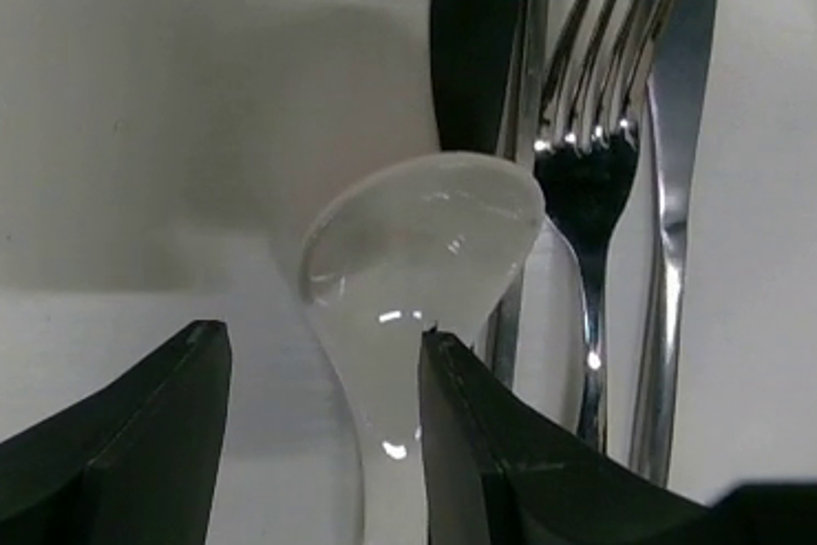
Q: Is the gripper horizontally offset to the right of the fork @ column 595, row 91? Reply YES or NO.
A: NO
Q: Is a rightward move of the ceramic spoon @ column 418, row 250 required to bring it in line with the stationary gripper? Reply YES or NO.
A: NO
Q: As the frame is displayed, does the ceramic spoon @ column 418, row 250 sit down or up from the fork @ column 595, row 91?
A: Down
